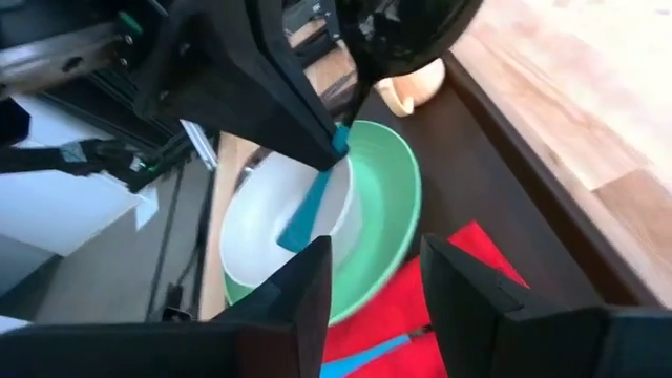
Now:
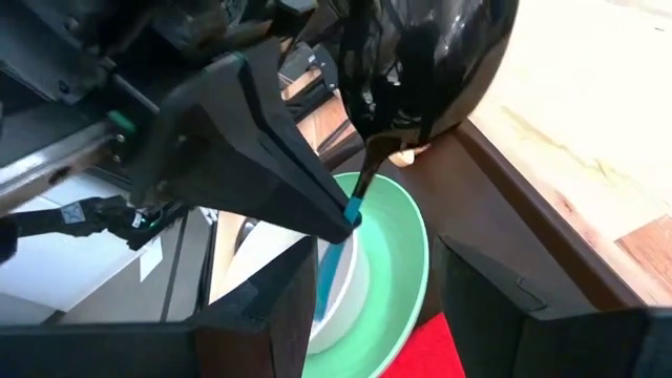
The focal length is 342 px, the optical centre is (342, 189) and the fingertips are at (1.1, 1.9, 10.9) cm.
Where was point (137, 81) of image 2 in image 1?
out of view
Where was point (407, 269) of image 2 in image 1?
[399, 209]
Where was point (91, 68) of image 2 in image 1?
out of view
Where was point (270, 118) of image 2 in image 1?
[270, 44]
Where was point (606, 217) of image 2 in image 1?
[587, 170]
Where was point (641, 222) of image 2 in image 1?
[617, 174]
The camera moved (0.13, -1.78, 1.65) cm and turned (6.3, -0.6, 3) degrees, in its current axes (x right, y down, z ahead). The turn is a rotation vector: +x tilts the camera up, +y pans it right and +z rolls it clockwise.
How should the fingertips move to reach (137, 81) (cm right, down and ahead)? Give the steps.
In image 1: out of view, so can't triangulate
Depth by eye ≈ 9.4 cm
Right of the camera = (x − centre x) × depth / focal length = (137 − 342) × 9.4 / 342 = -5.6 cm
Down from the camera = (y − centre y) × depth / focal length = (81 − 189) × 9.4 / 342 = -3.0 cm
Offset = (right, down, depth) − fingertips = (-5.6, -3.0, 9.4) − (1.1, 1.9, 10.9) = (-6.7, -4.9, -1.5) cm
Between the fingers? no
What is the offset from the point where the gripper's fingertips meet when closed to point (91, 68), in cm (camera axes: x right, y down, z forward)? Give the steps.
In image 1: out of view, so can't triangulate
Depth by eye ≈ 9.4 cm
Right of the camera = (x − centre x) × depth / focal length = (91 − 342) × 9.4 / 342 = -6.9 cm
Down from the camera = (y − centre y) × depth / focal length = (68 − 189) × 9.4 / 342 = -3.3 cm
Offset = (right, down, depth) − fingertips = (-6.9, -3.3, 9.4) − (1.1, 1.9, 10.9) = (-8.0, -5.2, -1.5) cm
Between the fingers? no
